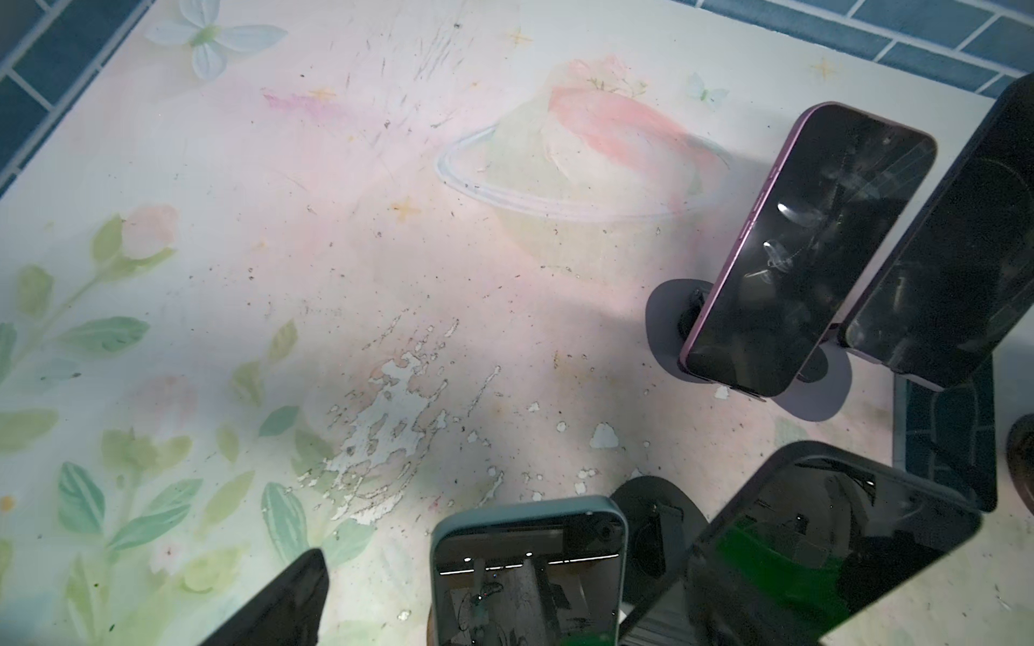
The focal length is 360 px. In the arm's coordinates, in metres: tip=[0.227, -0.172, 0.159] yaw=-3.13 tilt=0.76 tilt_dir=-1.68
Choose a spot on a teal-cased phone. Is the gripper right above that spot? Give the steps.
Teal-cased phone: at (528, 576)
Where the gripper would land: (488, 539)
Error right in the image: about 0.017 m
Error up in the image: about -0.014 m
Image right, in the arm's axes = (cos(yaw), sin(yaw)) = (cos(-3.13), sin(-3.13)) = (-1.000, -0.012)
Image up, in the arm's axes = (-sin(yaw), cos(yaw)) = (0.012, -1.000)
Move = error right * image right + error up * image up = 0.017 * (-1.000, -0.012) + (-0.014) * (0.012, -1.000) = (-0.017, 0.014) m
Target = tip + move = (0.227, -0.172) + (-0.017, 0.014) = (0.210, -0.158) m
Distance to move = sqrt((-0.017)^2 + 0.014^2) = 0.022 m
Lined up (within 0.02 m)? 0.022 >= 0.02, so no
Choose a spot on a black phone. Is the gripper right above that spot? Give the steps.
Black phone: at (811, 548)
Where the gripper would land: (488, 539)
Error right in the image: about 0.123 m
Error up in the image: about -0.006 m
Image right, in the arm's axes = (cos(yaw), sin(yaw)) = (cos(-3.13), sin(-3.13)) = (-1.000, -0.012)
Image up, in the arm's axes = (-sin(yaw), cos(yaw)) = (0.012, -1.000)
Move = error right * image right + error up * image up = 0.123 * (-1.000, -0.012) + (-0.006) * (0.012, -1.000) = (-0.123, 0.005) m
Target = tip + move = (0.227, -0.172) + (-0.123, 0.005) = (0.104, -0.167) m
Distance to move = sqrt((-0.123)^2 + 0.005^2) = 0.123 m
Lined up (within 0.02 m)? 0.123 >= 0.02, so no
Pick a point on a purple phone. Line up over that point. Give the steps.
Purple phone: at (805, 246)
Where the gripper would land: (488, 539)
Error right in the image: about 0.181 m
Error up in the image: about 0.131 m
Image right, in the arm's axes = (cos(yaw), sin(yaw)) = (cos(-3.13), sin(-3.13)) = (-1.000, -0.012)
Image up, in the arm's axes = (-sin(yaw), cos(yaw)) = (0.012, -1.000)
Move = error right * image right + error up * image up = 0.181 * (-1.000, -0.012) + 0.131 * (0.012, -1.000) = (-0.179, -0.133) m
Target = tip + move = (0.227, -0.172) + (-0.179, -0.133) = (0.048, -0.305) m
Distance to move = sqrt((-0.179)^2 + (-0.133)^2) = 0.223 m
Lined up before moving (within 0.02 m)? 0.223 >= 0.02, so no
